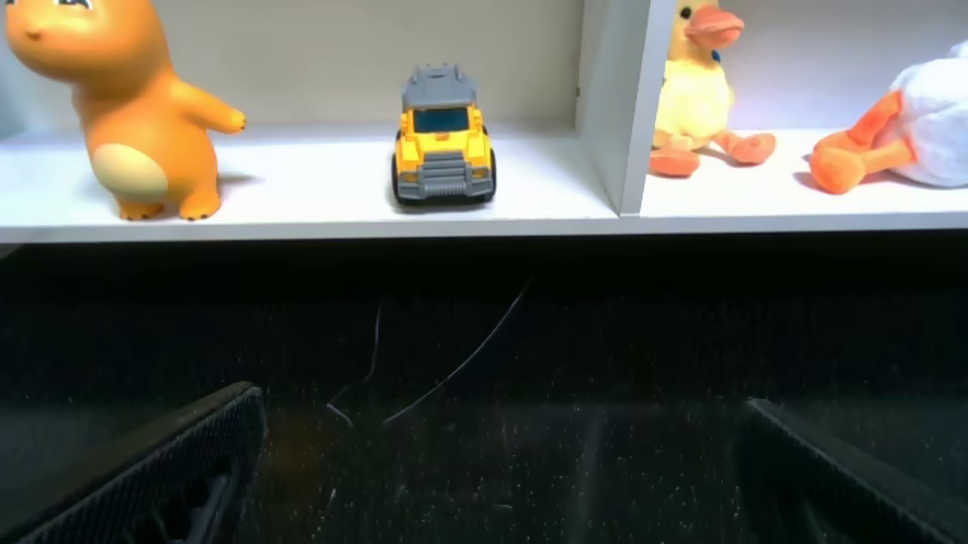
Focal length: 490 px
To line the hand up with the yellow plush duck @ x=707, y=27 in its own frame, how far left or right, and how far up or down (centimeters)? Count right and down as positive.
(13.4, -7.6)
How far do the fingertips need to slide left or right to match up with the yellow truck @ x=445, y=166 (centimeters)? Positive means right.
-3.0
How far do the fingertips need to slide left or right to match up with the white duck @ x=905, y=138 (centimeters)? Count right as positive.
25.1
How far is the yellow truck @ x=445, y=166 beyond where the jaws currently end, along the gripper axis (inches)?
8.2
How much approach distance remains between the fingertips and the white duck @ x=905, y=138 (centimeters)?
25.2
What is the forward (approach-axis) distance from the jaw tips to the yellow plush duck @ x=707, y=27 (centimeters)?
29.5
